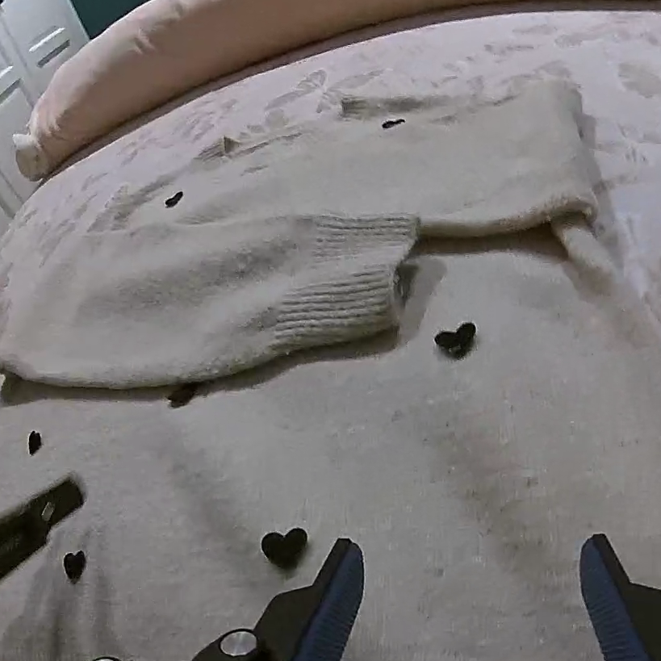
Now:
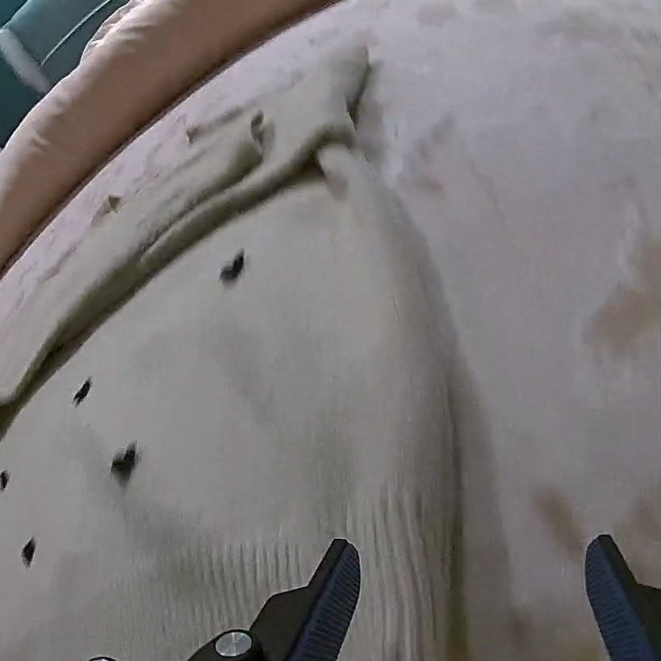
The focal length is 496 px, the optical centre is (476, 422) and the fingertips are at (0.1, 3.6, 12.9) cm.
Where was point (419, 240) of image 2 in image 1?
out of view
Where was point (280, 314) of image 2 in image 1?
[534, 428]
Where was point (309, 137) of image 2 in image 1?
[554, 202]
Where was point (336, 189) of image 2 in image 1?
[585, 284]
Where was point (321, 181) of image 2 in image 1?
[556, 260]
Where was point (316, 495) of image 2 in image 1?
out of view
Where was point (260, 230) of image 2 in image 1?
[480, 292]
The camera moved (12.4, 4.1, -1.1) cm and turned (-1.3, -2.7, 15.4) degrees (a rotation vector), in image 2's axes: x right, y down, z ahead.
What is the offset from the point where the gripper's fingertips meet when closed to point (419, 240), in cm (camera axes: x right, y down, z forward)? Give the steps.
Same point in image 1: out of view, so can't triangulate
Depth by eye ≈ 22.8 cm
Right of the camera ≈ -2.8 cm
Down from the camera ≈ -8.8 cm
Offset = (right, down, depth) - fingertips = (-2.8, -8.8, 22.8) - (0.1, 3.6, 12.9) = (-2.9, -12.4, 9.9) cm
Between the fingers? no
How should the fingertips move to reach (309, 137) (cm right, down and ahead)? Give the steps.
Same point in image 1: (554, 202)
Lens distortion: too large to triangulate
Depth by eye ≈ 25.6 cm
Right of the camera ≈ -10.3 cm
Down from the camera ≈ -17.5 cm
Offset = (right, down, depth) - fingertips = (-10.3, -17.5, 25.6) - (0.1, 3.6, 12.9) = (-10.4, -21.1, 12.7) cm
Between the fingers? no
